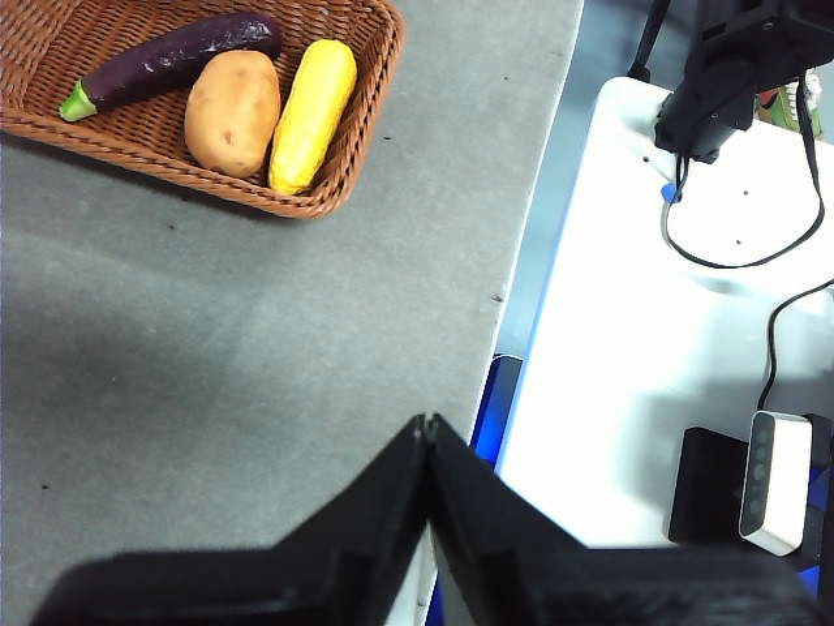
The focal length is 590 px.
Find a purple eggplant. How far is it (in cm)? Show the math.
Location: (171, 59)
Endpoints: (65, 99), (278, 25)
Size in pixels = sqrt((278 - 65)**2 + (99 - 25)**2) = 225 px
Actual size ~ 16.2 cm
Distance from the camera = focal length * actual size / size in pixels = 590 * 16.2 / 225 = 42.5 cm
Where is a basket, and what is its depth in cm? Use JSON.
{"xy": [353, 145], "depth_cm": 40.8}
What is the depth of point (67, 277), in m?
0.418
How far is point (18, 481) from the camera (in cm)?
37.5
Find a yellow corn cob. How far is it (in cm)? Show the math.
Location: (314, 110)
Endpoints: (285, 108), (337, 128)
Size in pixels = sqrt((337 - 285)**2 + (128 - 108)**2) = 56 px
Actual size ~ 3.8 cm
Distance from the camera = focal length * actual size / size in pixels = 590 * 3.8 / 56 = 40.0 cm
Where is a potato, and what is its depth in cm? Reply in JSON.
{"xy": [232, 114], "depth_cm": 40.3}
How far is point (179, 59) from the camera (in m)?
0.432
